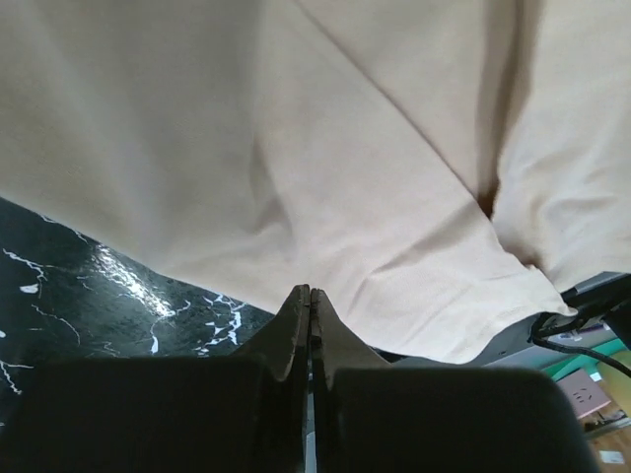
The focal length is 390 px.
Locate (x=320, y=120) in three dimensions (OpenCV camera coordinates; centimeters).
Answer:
(0.1, -4.0, 13.0)

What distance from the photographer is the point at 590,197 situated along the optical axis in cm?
22.8

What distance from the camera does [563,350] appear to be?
0.473 meters

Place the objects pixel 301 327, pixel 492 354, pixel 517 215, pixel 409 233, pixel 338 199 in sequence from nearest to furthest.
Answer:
pixel 301 327 → pixel 338 199 → pixel 409 233 → pixel 517 215 → pixel 492 354

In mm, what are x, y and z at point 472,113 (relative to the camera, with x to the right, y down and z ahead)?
(60, -49, 148)

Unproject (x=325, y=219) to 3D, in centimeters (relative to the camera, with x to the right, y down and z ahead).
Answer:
(0.4, -0.9, 16.9)

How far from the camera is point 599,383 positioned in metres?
0.629

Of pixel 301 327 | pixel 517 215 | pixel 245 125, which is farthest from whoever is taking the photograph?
pixel 517 215

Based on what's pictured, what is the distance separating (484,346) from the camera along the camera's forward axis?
360mm

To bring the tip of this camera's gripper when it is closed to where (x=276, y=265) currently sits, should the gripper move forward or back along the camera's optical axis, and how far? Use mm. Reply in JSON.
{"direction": "forward", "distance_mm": 35}

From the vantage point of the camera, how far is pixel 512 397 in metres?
0.033

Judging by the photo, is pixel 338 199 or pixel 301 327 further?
pixel 338 199

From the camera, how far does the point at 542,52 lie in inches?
5.35

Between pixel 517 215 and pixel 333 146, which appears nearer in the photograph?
pixel 333 146

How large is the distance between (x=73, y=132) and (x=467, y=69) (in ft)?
0.415

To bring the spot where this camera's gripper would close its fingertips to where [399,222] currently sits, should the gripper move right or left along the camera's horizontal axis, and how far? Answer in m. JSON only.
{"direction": "right", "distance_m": 0.042}

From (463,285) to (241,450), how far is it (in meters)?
0.259

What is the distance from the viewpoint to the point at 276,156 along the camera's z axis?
0.135 m

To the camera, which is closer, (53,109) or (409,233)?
(53,109)

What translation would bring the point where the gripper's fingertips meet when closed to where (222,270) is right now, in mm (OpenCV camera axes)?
(-41, -5, 25)

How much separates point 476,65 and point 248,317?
0.161m

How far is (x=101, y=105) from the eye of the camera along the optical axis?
10.4cm

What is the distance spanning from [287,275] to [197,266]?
0.149 feet

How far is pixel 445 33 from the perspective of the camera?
11.9 centimetres

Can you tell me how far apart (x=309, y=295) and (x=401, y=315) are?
0.158 meters

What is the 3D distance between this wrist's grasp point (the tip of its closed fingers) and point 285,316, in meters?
0.042
